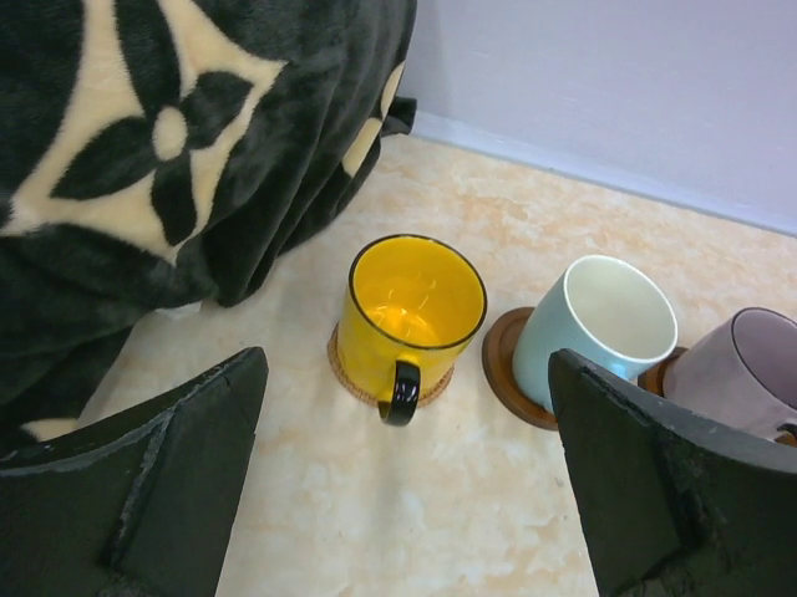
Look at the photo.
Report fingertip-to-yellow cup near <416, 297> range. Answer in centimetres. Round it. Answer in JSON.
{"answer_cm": 21}
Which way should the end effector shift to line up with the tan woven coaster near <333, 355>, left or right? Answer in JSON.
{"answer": "left"}
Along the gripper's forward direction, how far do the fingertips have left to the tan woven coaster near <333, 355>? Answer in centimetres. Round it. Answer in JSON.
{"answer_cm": 12}
